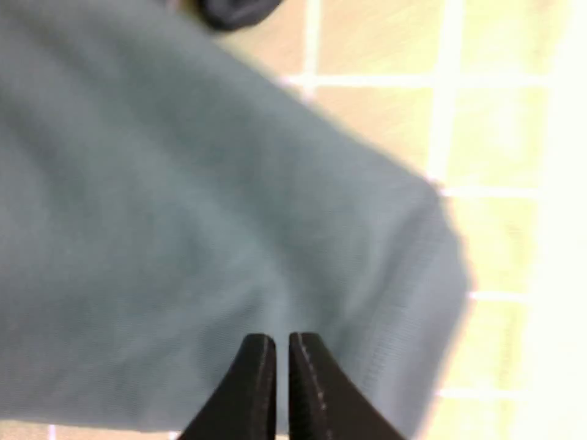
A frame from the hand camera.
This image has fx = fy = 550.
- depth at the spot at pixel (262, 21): 0.197m
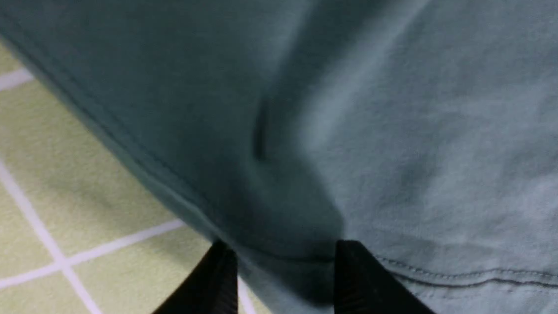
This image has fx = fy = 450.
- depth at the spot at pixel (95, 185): 0.112m
